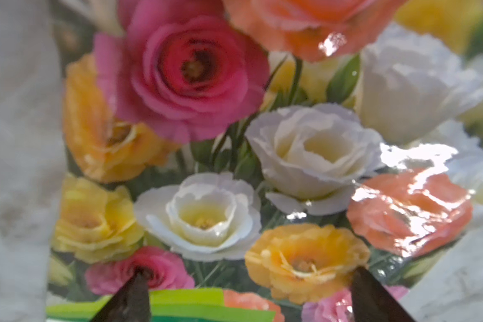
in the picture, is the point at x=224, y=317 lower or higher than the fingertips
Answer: lower
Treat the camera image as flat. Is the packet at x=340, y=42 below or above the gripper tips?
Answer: above
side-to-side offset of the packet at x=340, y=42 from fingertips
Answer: 0.7 inches to the right
